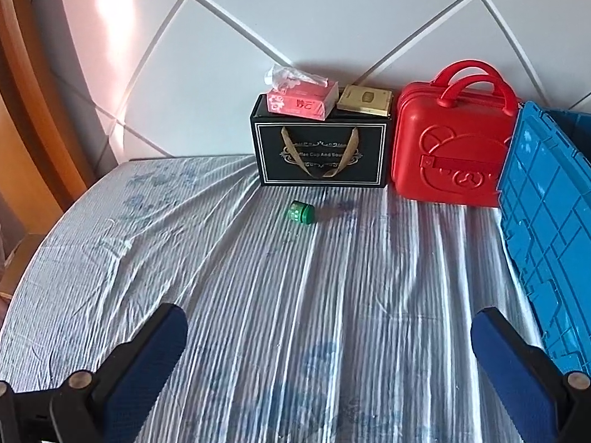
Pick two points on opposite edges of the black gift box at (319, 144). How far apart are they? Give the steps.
Physical span ~ 28.4 cm
Opposite edges: (253, 141), (389, 148)
Span in pixels = sqrt((389 - 253)**2 + (148 - 141)**2) = 136 px
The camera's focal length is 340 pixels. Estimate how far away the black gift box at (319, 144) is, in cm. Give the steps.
Distance from the camera = focal length * physical span / span in pixels = 340 * 28.4 / 136 = 71.0 cm
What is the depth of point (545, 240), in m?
0.43
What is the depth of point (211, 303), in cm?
57.1
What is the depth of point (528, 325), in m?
0.51
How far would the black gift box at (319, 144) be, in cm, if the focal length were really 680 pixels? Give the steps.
Distance from the camera = focal length * physical span / span in pixels = 680 * 28.4 / 136 = 142.0 cm
